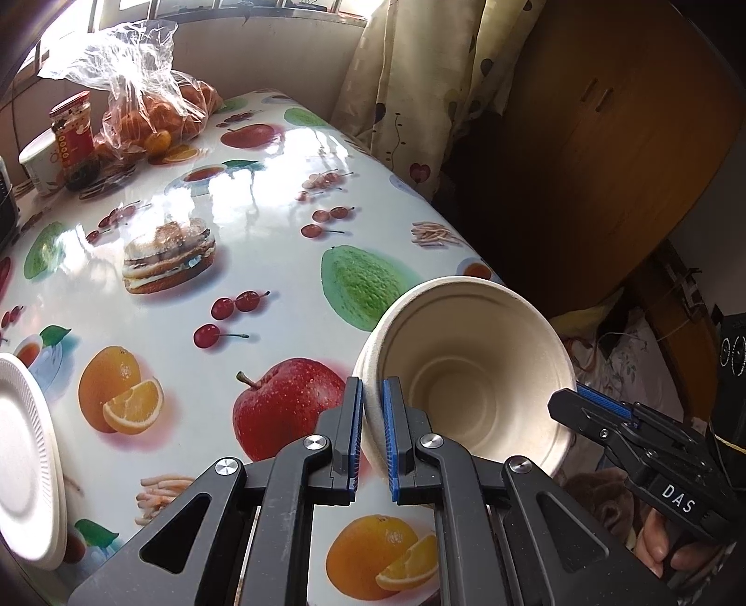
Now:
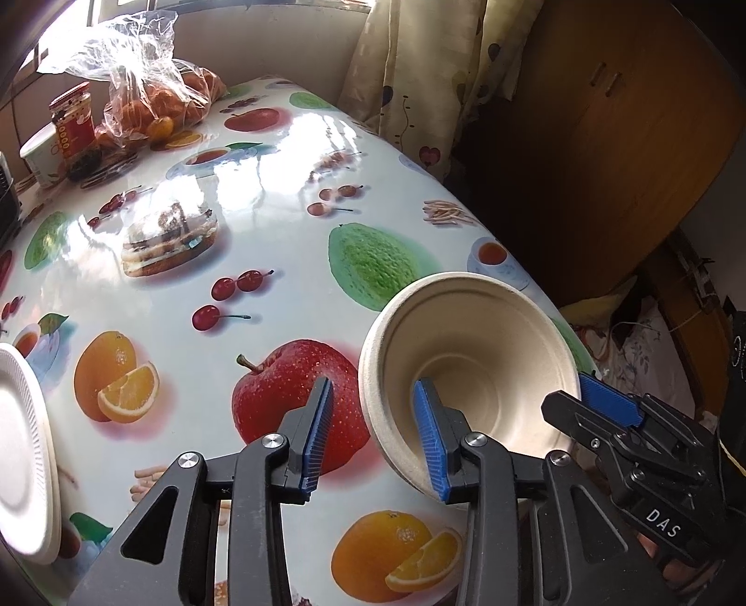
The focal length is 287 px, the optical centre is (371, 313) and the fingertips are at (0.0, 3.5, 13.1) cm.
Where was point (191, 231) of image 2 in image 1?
[190, 251]
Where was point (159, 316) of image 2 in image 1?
[161, 333]
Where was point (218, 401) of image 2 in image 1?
[220, 414]
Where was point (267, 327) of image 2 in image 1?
[265, 346]
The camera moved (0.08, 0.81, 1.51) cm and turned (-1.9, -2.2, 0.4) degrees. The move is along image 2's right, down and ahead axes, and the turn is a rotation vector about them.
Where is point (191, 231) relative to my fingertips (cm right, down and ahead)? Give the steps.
In image 1: (190, 251)
Lens distortion: too large to triangulate
Estimated depth ~ 20.3 cm
Right of the camera ~ -15.3 cm
Down from the camera ~ -6.9 cm
From the fingertips = (right, down, depth) - fingertips = (-15.3, -6.9, 20.3) - (0.0, 3.5, 13.1) = (-15.3, -10.4, 7.2) cm
Between the fingers? no
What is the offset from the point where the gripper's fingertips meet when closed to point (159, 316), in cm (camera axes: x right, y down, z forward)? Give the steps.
In image 1: (161, 333)
Lens distortion: noticeable, but triangulation still works here
With the camera's turn undone = (161, 333) rotated by (1.9, 2.2, -0.4) degrees = (178, 324)
Disparity in x = 178 - 159 = 19 px
Pixels from centre = 178 - 371 = -193 px
Depth = (focal length * move right - pixels from centre * move ahead) / disparity = (287 * 0.08 - (-193) * 1.51) / 19 = (22.96 - (-291.43)) / 19 = 314.39 / 19 = 16.5 cm
Right of the camera ~ -15.1 cm
Down from the camera ~ 0.3 cm
From the fingertips = (right, down, depth) - fingertips = (-15.1, 0.3, 16.5) - (0.0, 3.5, 13.1) = (-15.1, -3.2, 3.4) cm
Between the fingers? no
